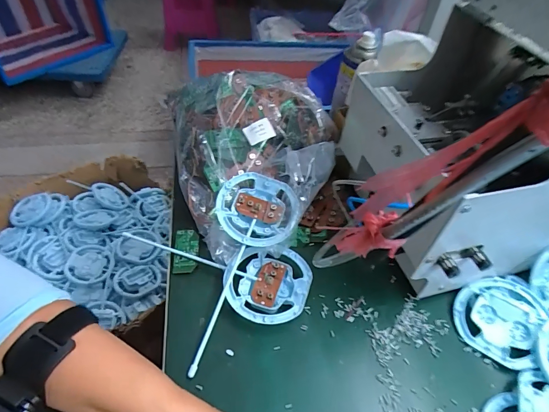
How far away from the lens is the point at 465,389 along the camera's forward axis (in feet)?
1.23

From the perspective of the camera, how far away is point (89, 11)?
178.0cm

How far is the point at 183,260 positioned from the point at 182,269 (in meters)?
0.01

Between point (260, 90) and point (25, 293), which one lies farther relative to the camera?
point (260, 90)

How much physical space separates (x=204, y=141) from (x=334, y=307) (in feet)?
0.92

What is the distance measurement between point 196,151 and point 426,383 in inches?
15.80

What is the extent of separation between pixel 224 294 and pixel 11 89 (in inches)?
77.32

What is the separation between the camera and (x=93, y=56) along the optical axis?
1.90 meters

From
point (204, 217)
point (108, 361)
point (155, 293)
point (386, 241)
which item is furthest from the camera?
point (155, 293)

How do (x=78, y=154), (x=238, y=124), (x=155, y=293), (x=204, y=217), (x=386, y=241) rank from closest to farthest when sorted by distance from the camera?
(x=386, y=241)
(x=204, y=217)
(x=238, y=124)
(x=155, y=293)
(x=78, y=154)

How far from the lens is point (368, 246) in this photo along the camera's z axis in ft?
0.76

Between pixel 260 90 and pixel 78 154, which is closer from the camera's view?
pixel 260 90

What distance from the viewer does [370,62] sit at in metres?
0.51

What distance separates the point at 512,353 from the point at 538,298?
0.08 m

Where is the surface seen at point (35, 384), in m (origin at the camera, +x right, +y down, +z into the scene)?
(-0.166, 0.125, 0.254)

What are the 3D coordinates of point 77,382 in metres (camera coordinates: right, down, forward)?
(-0.140, 0.126, 0.257)

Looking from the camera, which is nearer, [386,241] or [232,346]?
[386,241]

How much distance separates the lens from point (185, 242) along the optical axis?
1.520 feet

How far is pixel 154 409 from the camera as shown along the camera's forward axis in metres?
0.25

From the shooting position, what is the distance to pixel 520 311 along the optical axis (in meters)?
0.41

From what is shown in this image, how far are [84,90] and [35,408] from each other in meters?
1.91

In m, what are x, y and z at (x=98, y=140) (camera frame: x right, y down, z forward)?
(-0.801, -0.302, 1.657)

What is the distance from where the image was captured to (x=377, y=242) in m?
0.23
